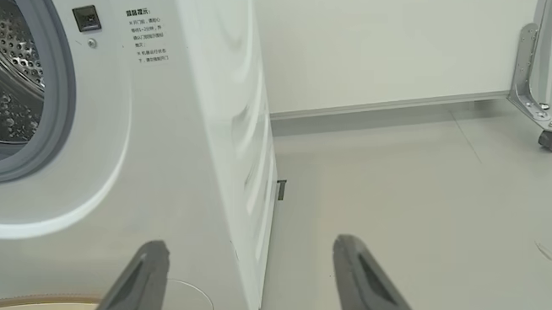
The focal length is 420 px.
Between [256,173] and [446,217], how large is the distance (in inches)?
15.24

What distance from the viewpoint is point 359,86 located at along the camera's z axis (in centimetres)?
107.4

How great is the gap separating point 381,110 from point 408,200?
416 mm

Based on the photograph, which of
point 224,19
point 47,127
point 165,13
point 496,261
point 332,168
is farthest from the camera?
point 332,168

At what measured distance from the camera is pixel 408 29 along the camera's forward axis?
1.008 m

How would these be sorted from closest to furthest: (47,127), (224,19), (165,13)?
(165,13), (47,127), (224,19)

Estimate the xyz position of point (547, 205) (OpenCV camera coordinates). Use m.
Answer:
(0.502, 0.096, 0.794)

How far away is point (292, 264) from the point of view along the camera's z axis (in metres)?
0.742

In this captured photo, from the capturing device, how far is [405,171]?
37.80 inches

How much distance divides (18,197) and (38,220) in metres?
0.038

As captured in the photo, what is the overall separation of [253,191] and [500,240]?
0.442 metres

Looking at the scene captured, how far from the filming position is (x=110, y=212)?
1.619ft

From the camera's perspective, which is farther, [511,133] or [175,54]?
[511,133]

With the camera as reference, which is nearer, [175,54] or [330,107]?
[175,54]

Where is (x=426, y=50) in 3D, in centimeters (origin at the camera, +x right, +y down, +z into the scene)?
(35.2, -24.3, 103.1)

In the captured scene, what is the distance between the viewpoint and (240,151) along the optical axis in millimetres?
565

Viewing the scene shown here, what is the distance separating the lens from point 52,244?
1.741 ft

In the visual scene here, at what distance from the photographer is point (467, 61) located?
1.044 metres

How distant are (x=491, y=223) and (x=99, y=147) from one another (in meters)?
0.677

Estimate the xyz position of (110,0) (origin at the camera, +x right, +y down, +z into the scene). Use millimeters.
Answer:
(-143, -133, 368)

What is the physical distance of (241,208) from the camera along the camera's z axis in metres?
0.552

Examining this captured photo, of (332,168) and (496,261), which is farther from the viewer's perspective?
(332,168)

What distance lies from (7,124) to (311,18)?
678 mm
